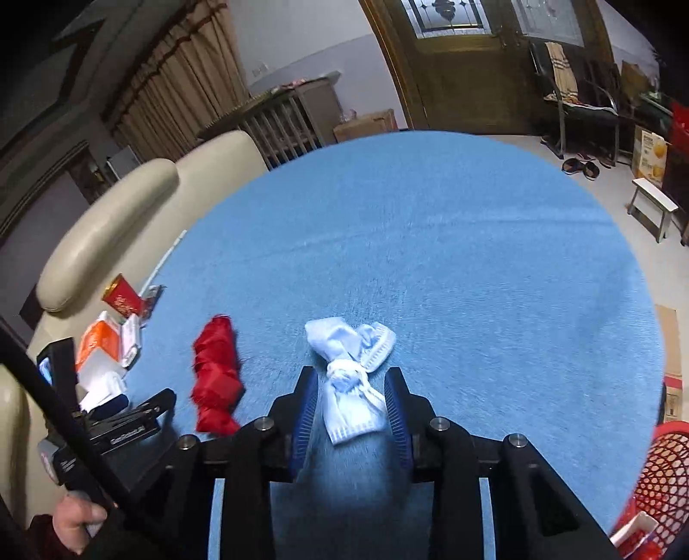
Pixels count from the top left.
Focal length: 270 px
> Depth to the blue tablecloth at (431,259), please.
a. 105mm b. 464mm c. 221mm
c. 221mm
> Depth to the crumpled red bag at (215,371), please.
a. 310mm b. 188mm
b. 188mm
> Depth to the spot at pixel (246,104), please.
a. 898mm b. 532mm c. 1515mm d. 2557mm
c. 1515mm
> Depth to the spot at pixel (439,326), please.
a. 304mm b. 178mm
b. 178mm
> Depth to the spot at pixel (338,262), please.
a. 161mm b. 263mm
b. 263mm
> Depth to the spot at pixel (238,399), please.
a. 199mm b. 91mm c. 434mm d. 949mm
a. 199mm
